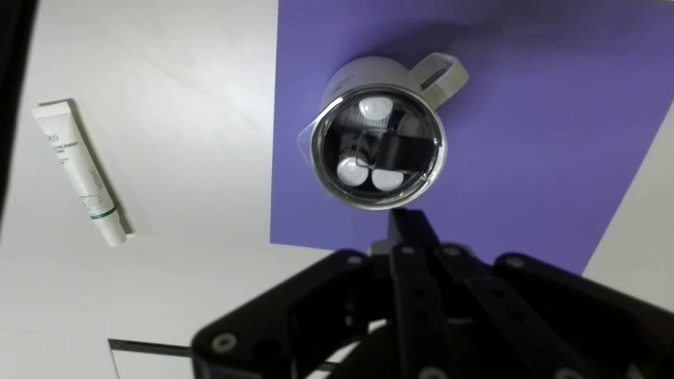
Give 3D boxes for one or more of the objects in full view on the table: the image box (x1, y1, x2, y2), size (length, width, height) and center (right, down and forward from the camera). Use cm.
- white squeeze tube: [32, 102, 126, 246], [13.9, 3.1, 2.0], [-23.3, -1.2, 36.5] cm

